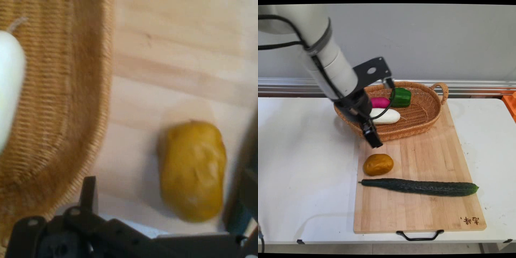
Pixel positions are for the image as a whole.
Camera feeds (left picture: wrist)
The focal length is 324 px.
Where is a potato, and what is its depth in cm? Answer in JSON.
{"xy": [192, 169], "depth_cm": 27.4}
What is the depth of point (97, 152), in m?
0.256
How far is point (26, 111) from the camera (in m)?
0.332
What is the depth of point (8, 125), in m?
0.293
